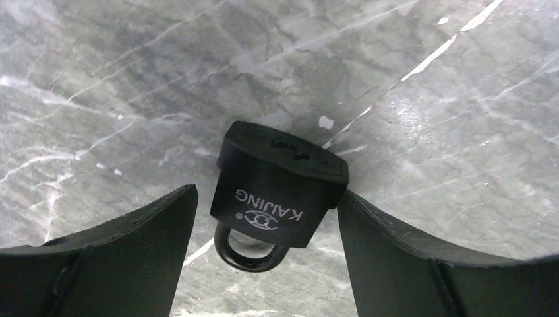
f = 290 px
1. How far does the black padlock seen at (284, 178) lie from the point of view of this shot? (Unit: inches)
The camera is 4.6 in from the black padlock seen at (284, 178).
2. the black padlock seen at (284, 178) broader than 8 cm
No.
